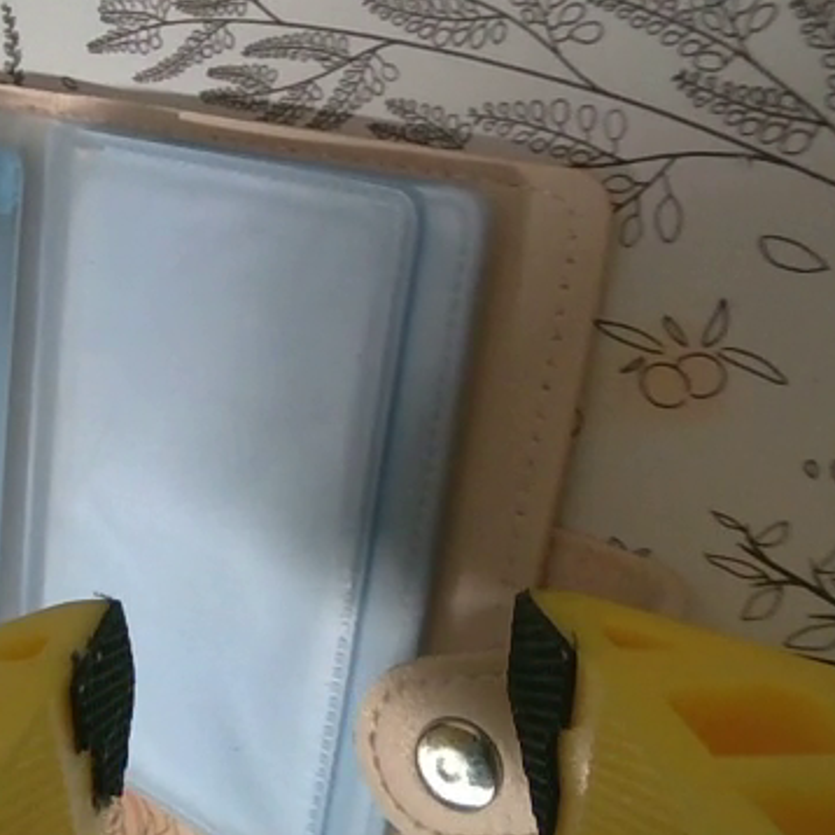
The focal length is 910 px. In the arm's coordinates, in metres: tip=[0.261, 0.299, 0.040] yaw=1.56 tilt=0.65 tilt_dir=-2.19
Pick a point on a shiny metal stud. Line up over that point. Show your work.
Shiny metal stud: at (458, 759)
Where the gripper would land: (400, 578)
Error right in the image ≈ 0.008 m
Error up in the image ≈ -0.020 m
Image right, in the arm's axes = (cos(yaw), sin(yaw)) = (cos(1.56), sin(1.56)) = (0.011, 1.000)
Image up, in the arm's axes = (-sin(yaw), cos(yaw)) = (-1.000, 0.011)
Move = error right * image right + error up * image up = 0.008 * (0.011, 1.000) + (-0.020) * (-1.000, 0.011) = (0.020, 0.008) m
Goal = tip + move = (0.261, 0.299) + (0.020, 0.008) = (0.281, 0.307) m
Length of the move = sqrt(0.020^2 + 0.008^2) = 0.022 m
Lined up before moving (within 0.02 m)? 0.022 >= 0.02, so no
